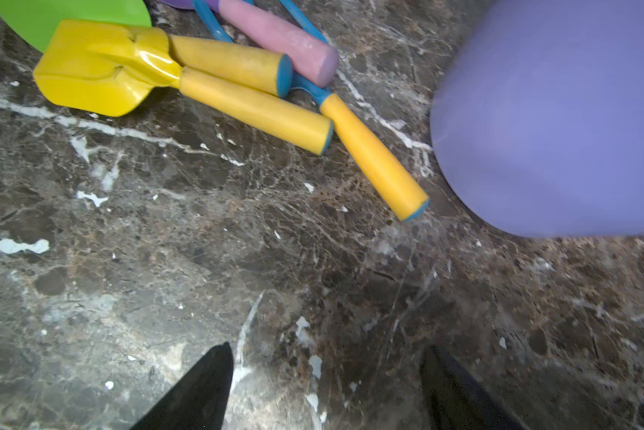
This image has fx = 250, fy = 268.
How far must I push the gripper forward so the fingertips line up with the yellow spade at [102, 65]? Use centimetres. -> About 11.4 cm.
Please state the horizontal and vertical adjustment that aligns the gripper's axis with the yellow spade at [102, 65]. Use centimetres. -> Left: 13.9 cm and up: 9.3 cm.
